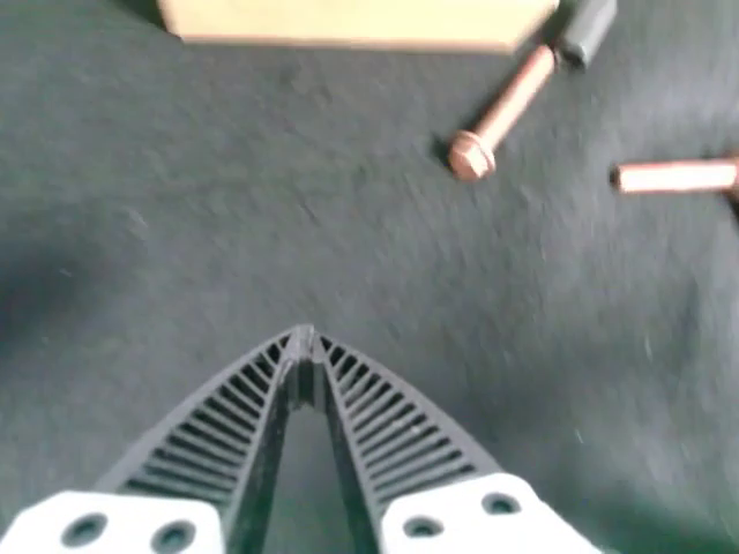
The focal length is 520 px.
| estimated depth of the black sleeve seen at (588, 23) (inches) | 9.2 |
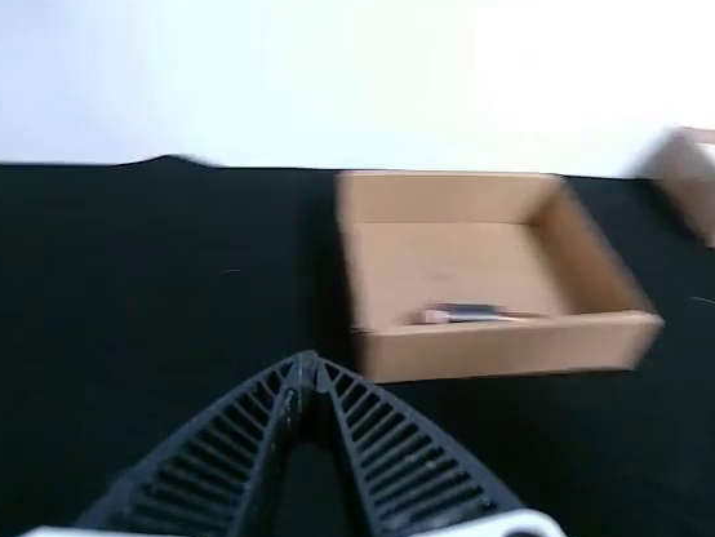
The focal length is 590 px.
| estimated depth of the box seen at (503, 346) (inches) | 11.7 |
